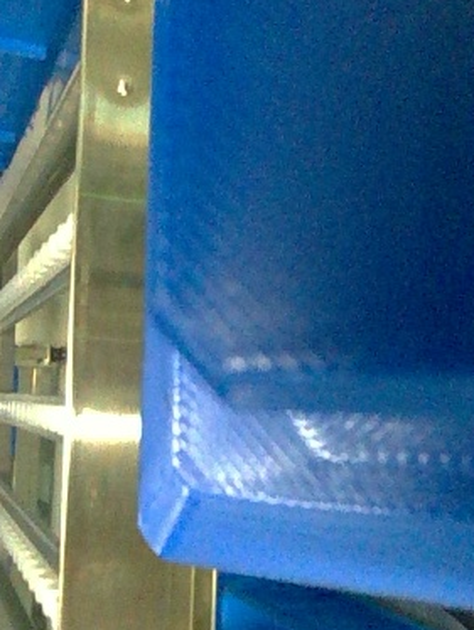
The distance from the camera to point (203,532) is 6.7 cm.
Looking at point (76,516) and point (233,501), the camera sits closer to point (233,501).
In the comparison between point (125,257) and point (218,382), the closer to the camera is point (218,382).
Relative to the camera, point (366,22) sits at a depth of 5.9 cm.
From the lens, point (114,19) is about 39.7 cm away.
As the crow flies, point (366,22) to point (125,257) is 34.0 cm.
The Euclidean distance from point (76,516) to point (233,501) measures 33.5 cm.
